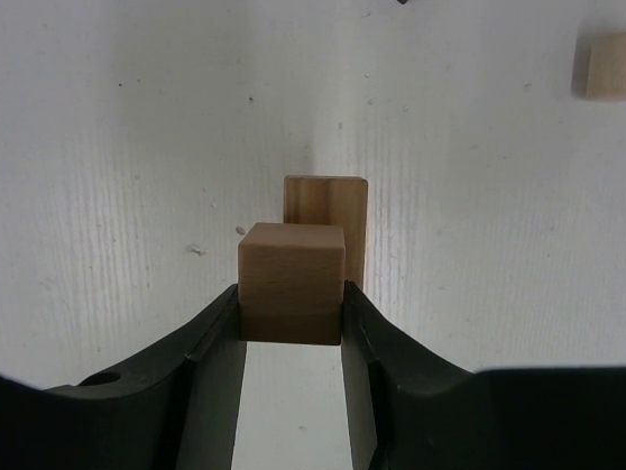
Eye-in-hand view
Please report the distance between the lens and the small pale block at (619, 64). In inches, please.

8

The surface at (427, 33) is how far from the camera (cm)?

23

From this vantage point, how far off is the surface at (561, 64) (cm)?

23

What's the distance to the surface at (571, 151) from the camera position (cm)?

25

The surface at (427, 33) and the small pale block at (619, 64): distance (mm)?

93

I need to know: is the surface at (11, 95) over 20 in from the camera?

No

